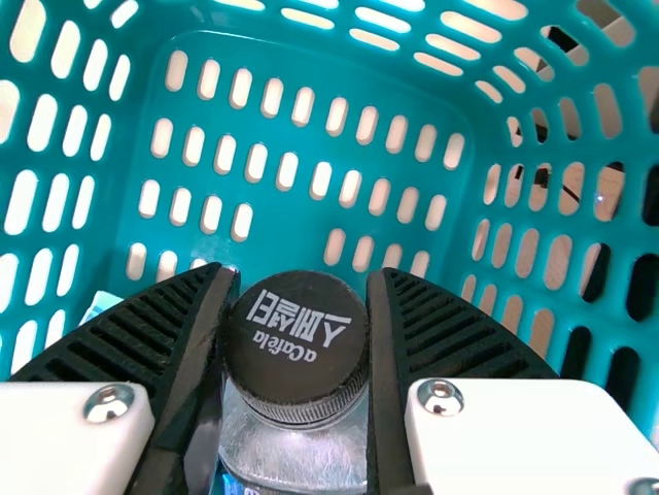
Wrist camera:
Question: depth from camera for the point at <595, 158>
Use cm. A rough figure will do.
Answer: around 15 cm

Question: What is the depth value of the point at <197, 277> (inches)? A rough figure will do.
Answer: around 5 in

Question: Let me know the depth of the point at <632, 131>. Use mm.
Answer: around 140 mm

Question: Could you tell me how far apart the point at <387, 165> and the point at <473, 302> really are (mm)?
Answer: around 91 mm

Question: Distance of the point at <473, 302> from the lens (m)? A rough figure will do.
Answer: around 0.21 m

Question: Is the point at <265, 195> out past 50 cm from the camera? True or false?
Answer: false

